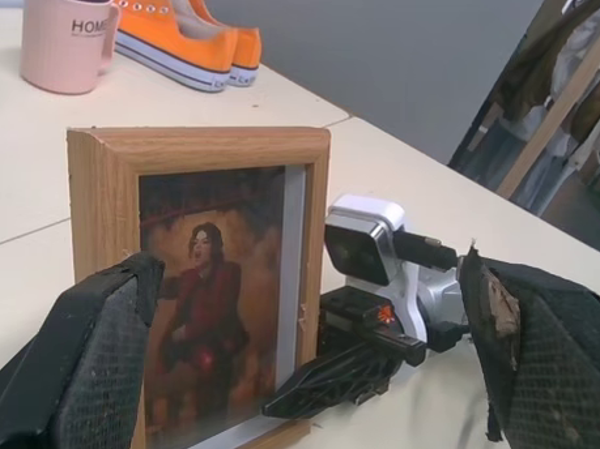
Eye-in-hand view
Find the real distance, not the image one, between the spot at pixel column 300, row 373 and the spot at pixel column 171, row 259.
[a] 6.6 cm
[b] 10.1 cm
b

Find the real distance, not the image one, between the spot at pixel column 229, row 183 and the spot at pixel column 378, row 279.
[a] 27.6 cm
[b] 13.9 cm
b

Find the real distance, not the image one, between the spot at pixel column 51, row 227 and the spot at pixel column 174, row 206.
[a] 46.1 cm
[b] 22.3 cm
b

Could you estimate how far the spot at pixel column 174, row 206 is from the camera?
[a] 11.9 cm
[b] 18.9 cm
b

